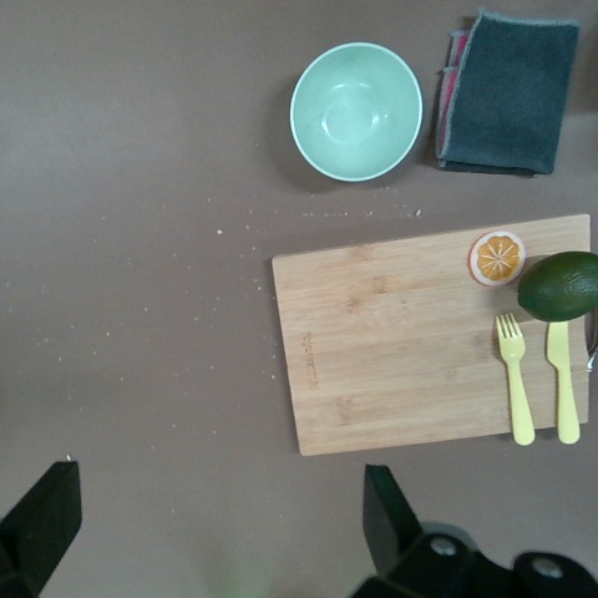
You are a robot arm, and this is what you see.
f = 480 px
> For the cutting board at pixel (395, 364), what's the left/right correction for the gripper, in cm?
I need to move sideways to line up with the cutting board at pixel (395, 364), and the move is 16.5 centimeters to the right.
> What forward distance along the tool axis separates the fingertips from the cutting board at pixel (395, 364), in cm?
The axial distance from the jaws to the cutting board at pixel (395, 364) is 36.2 centimeters.
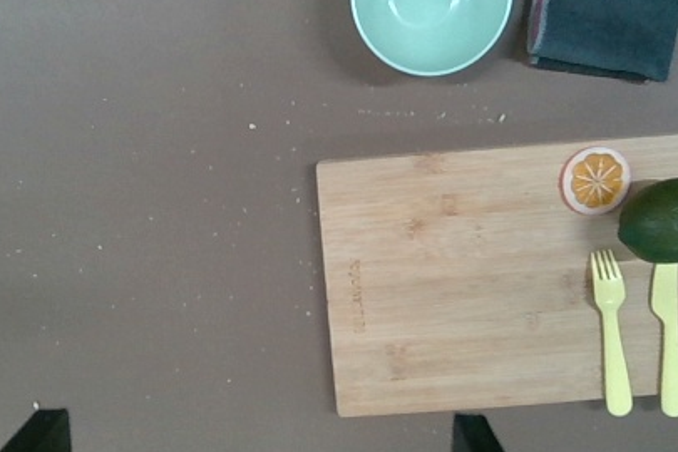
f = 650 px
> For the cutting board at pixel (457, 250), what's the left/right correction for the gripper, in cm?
I need to move sideways to line up with the cutting board at pixel (457, 250), and the move is 14.1 centimeters to the right.
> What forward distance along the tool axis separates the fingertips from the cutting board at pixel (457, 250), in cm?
The axial distance from the jaws to the cutting board at pixel (457, 250) is 38.9 centimeters.
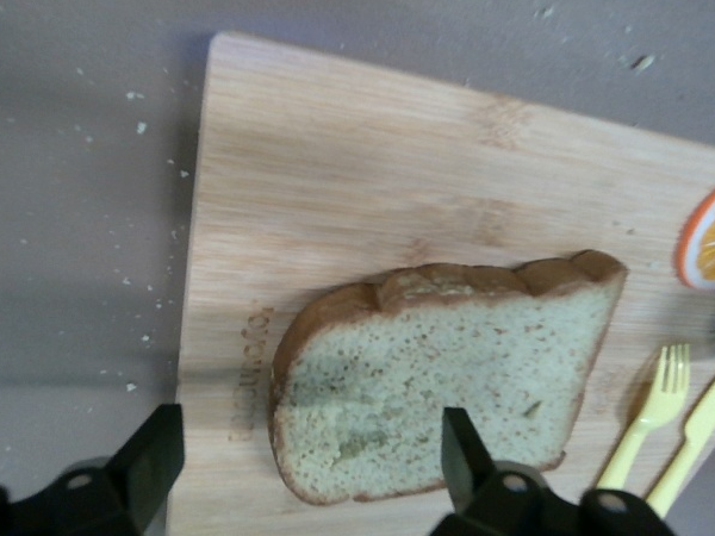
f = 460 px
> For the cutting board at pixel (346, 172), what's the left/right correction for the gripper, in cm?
I need to move sideways to line up with the cutting board at pixel (346, 172), and the move is 1.0 centimeters to the right.
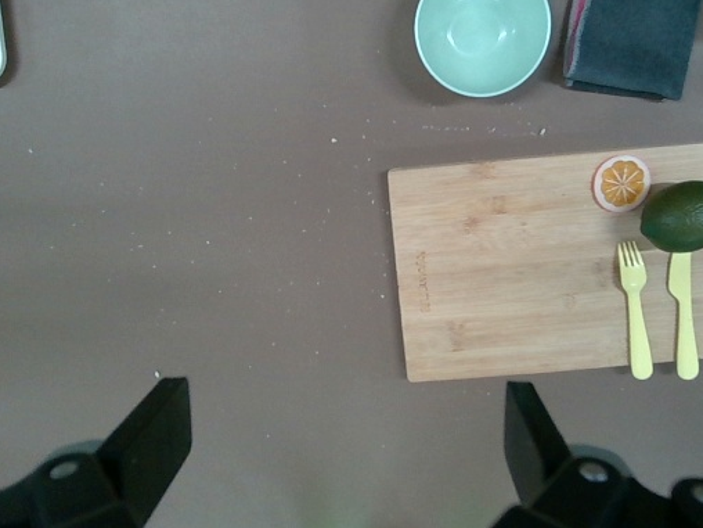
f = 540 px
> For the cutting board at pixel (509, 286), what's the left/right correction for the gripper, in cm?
I need to move sideways to line up with the cutting board at pixel (509, 286), and the move is 14.2 centimeters to the right.
